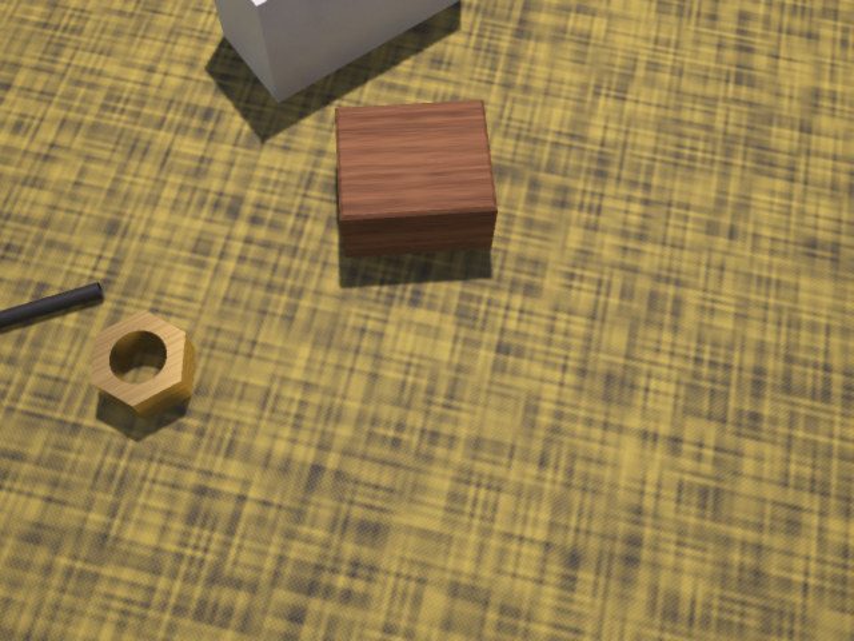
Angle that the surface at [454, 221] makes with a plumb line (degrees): 0
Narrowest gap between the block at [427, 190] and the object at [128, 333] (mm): 54
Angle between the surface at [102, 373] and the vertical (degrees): 90
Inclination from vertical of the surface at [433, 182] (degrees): 90
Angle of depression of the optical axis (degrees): 67
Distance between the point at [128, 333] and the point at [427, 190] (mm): 96
